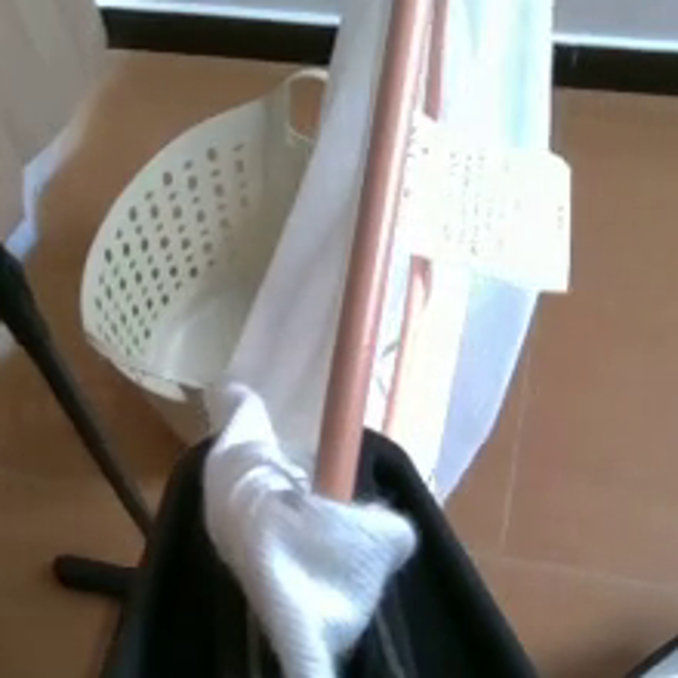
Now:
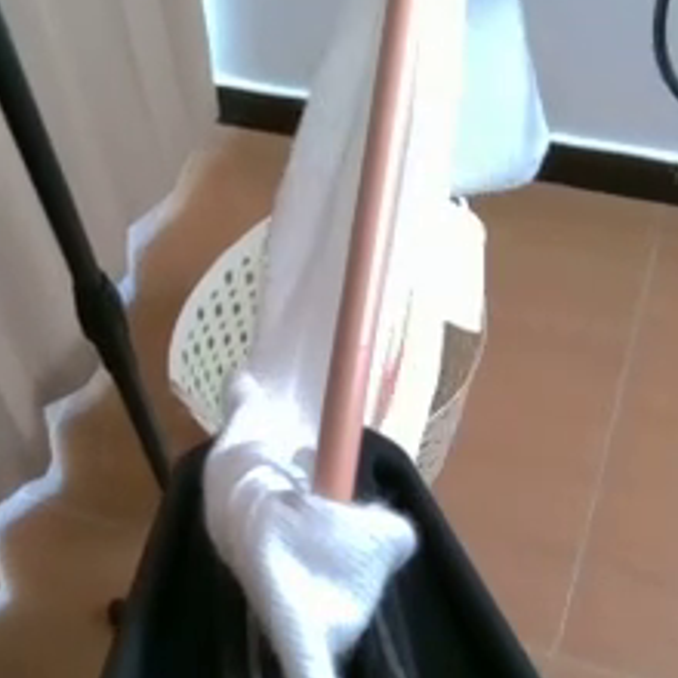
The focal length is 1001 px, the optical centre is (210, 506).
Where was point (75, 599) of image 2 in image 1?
[14, 559]
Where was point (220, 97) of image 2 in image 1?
[105, 20]
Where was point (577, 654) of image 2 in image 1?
[521, 554]
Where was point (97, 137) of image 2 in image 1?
out of view
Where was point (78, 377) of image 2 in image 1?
out of view
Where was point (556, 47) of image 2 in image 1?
out of view
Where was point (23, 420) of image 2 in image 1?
out of view
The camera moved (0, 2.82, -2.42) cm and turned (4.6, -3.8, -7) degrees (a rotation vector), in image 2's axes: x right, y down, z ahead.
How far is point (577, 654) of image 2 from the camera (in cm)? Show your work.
Match in image 1: (521, 554)
Lens distortion: small
Without the rotation = (521, 554) rotated by (-4.6, 3.8, 7) degrees = (585, 680)
Disparity in y = 680 − 654 = 26 px
Pixels from centre = 680 − 506 = 174 px
Depth = (focal length × move down − pixels from centre × move ahead) ÷ disparity = (1001 × 2.82 − 174 × (-2.42)) ÷ 26 = (2822.82 − (-421.08)) ÷ 26 = 3243.9 ÷ 26 = 124.8 cm
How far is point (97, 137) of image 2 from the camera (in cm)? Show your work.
Match in image 1: out of view, so can't triangulate
Estimated depth ≈ 135.6 cm
